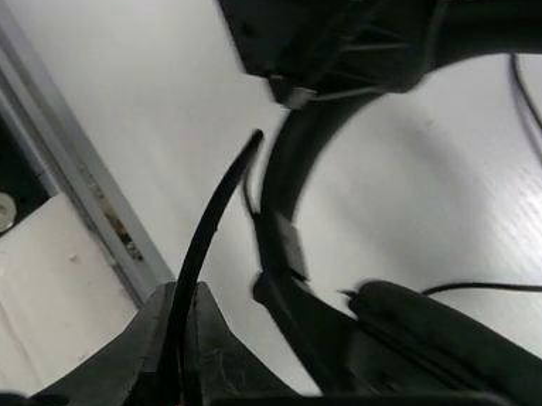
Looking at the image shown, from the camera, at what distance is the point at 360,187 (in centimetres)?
36.1

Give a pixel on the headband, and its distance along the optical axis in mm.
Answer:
(541,21), 212 mm

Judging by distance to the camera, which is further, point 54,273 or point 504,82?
point 54,273

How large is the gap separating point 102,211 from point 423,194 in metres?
0.21

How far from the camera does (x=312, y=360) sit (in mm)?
198

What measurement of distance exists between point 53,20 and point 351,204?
259 millimetres

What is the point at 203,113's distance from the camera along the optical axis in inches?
15.04

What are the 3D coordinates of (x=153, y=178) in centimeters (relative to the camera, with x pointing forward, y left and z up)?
(38.3, 8.2, 1.7)

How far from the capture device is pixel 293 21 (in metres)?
0.16

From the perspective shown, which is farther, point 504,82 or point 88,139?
point 88,139

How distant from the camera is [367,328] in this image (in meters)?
0.18

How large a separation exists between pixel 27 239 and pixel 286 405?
397 mm

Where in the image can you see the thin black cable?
(218, 198)

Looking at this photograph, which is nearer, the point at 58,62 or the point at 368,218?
the point at 368,218

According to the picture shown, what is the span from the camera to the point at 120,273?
14.96 inches

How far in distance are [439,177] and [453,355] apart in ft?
0.66

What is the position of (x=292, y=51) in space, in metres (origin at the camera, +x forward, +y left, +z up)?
(0.166, -0.006, 0.044)

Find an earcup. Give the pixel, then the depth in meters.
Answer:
(470, 352), 0.168 meters

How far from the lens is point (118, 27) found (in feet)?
1.31

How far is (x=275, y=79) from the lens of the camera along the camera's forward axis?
0.17 m
